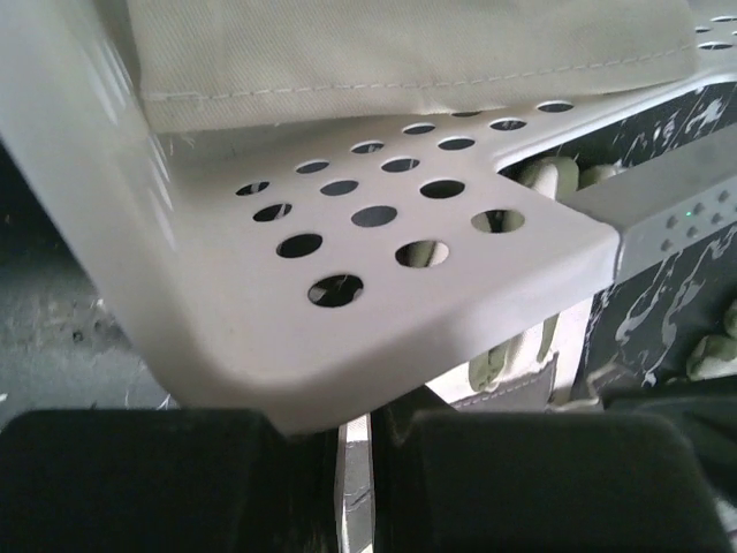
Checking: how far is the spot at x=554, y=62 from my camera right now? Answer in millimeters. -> 130
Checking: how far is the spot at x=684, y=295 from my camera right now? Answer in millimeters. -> 258
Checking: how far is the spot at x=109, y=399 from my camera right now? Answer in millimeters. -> 136
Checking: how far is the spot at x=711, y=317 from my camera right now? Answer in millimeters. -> 285
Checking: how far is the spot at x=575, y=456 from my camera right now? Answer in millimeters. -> 32
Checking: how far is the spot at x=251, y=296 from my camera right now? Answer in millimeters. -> 70
